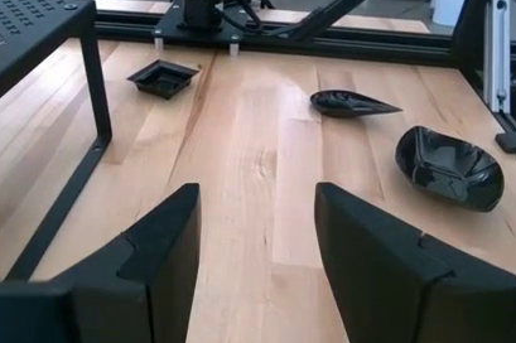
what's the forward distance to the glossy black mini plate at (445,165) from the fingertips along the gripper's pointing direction 8.8 inches.
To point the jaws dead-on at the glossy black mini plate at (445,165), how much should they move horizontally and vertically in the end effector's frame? 7.1 inches right; 3.5 inches down.
